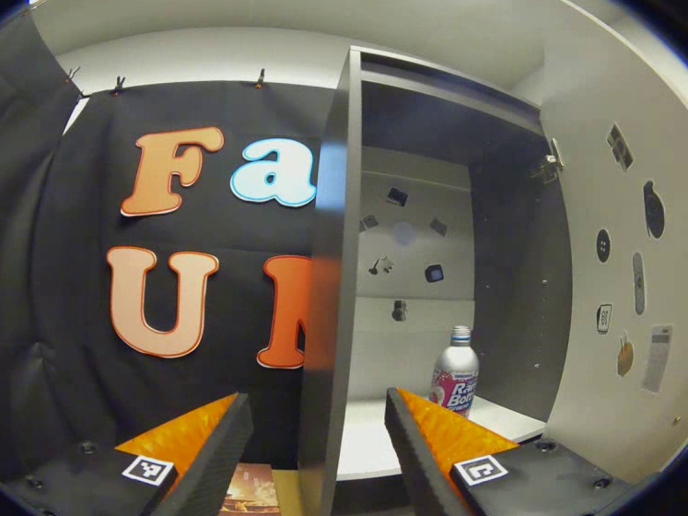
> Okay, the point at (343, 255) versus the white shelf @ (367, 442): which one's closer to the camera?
The point at (343, 255).
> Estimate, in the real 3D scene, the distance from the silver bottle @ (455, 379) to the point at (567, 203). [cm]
~34.3 centimeters.
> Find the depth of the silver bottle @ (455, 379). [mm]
~344 millimeters.
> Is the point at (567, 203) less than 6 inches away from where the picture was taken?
Nope.
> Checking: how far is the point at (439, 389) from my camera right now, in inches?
~13.9 inches.
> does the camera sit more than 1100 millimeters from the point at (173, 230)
Nope.
